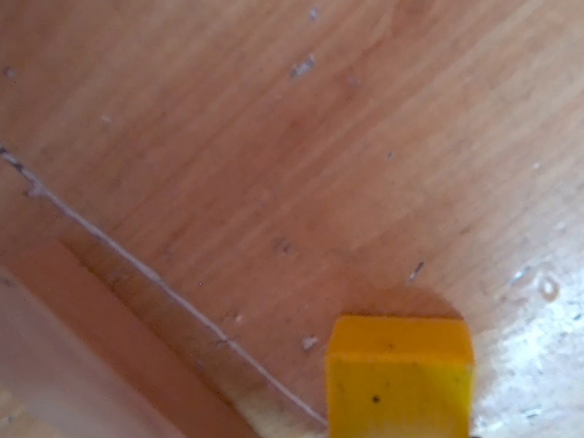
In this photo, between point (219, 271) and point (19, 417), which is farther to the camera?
point (19, 417)

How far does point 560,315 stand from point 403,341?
35mm

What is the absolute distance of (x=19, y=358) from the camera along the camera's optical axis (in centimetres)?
10.1

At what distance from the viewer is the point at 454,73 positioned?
0.224ft

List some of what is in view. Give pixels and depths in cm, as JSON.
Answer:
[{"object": "yellow block", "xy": [400, 400], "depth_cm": 7.7}]

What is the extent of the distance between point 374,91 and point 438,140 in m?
0.015

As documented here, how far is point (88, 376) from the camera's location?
9.8 centimetres

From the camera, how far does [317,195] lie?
84 mm

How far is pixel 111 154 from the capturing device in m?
0.094

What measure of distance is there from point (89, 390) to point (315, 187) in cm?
6.3

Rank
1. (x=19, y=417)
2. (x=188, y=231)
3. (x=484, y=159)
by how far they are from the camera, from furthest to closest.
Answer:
(x=19, y=417), (x=188, y=231), (x=484, y=159)

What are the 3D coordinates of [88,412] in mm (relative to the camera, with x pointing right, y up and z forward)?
(-41, -39, 101)

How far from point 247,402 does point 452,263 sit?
6.1 cm

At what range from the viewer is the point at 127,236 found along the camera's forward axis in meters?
0.100

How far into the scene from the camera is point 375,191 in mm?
80

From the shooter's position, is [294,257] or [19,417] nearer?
[294,257]

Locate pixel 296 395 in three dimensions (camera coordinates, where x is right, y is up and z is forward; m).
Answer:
(0.002, -0.040, 0.101)

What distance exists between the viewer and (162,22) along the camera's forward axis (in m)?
0.082
